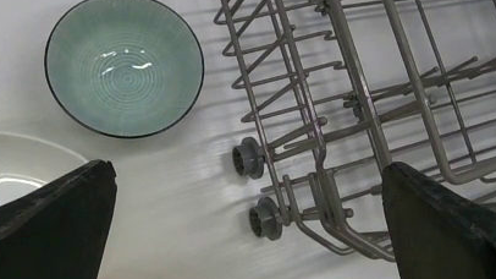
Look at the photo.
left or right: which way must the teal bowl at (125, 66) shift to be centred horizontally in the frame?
Right.
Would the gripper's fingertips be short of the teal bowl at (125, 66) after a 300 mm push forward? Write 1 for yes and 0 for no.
0
